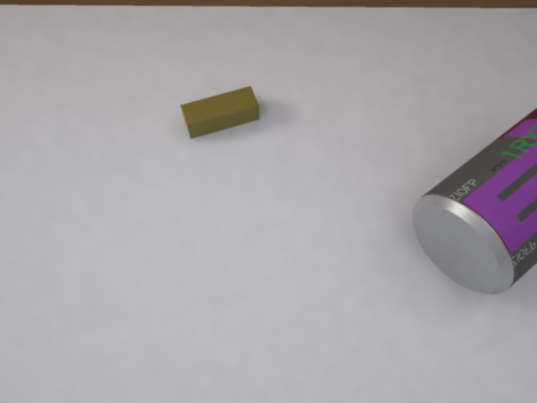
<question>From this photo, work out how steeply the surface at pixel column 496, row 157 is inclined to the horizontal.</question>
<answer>40 deg.</answer>
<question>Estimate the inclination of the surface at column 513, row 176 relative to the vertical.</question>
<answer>77 deg.</answer>
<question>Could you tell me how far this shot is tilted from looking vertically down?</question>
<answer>27 deg.</answer>
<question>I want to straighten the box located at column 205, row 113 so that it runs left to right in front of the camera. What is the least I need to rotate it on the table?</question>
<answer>19 deg.</answer>
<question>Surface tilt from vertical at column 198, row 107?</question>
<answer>90 deg.</answer>
